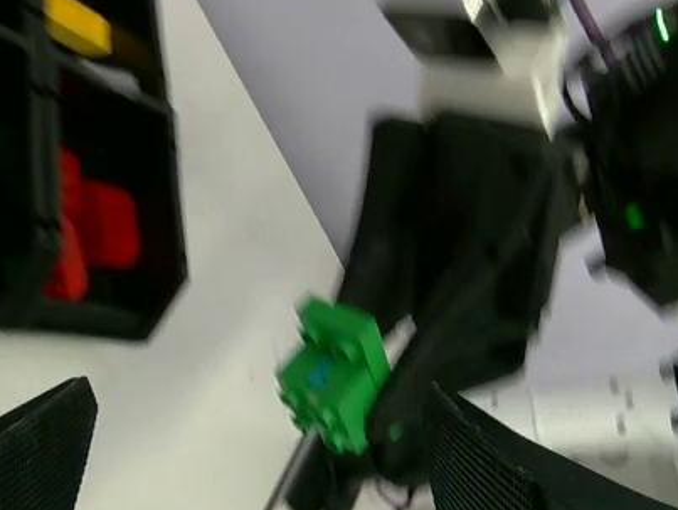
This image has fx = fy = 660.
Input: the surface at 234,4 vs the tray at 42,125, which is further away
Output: The surface at 234,4 sits farther back.
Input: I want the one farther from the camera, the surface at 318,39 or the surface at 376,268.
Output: It's the surface at 318,39.
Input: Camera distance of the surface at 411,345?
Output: That's 24.6 centimetres.
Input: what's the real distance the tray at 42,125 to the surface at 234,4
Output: I'd say 43.2 centimetres.
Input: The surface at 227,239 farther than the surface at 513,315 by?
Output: I'd say 40.6 centimetres.
